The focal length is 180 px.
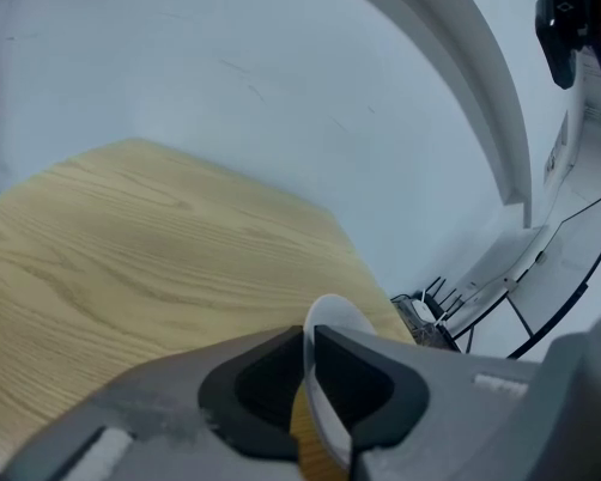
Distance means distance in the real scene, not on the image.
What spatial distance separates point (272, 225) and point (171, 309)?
0.206 meters

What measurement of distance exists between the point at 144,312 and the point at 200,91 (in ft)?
1.461

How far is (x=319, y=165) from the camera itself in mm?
476

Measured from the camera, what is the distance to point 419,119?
0.438m

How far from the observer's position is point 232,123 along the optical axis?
36.4 centimetres

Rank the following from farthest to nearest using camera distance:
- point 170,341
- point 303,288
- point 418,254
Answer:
point 418,254 → point 303,288 → point 170,341

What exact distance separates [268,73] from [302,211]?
0.334 metres

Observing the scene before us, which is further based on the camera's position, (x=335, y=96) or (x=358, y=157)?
(x=358, y=157)

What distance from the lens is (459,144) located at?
1.686ft

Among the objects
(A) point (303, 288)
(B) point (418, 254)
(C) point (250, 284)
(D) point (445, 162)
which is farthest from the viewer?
(B) point (418, 254)

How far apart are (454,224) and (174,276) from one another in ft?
3.758

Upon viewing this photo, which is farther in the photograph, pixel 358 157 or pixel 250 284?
pixel 358 157

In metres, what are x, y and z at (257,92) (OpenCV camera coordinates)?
(-0.097, -0.336, 0.334)

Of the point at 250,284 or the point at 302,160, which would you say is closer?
the point at 250,284

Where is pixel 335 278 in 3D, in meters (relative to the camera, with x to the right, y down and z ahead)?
(0.054, 0.059, 0.274)

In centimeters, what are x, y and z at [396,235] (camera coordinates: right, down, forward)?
(41.2, -2.1, 72.0)

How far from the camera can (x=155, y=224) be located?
174mm

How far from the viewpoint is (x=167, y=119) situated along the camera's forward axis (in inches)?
12.33

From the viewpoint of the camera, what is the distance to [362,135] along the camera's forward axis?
446 millimetres

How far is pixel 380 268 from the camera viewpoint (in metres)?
0.823

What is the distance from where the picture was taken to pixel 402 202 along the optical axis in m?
0.625

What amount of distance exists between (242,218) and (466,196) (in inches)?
40.26

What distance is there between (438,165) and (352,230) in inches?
16.74
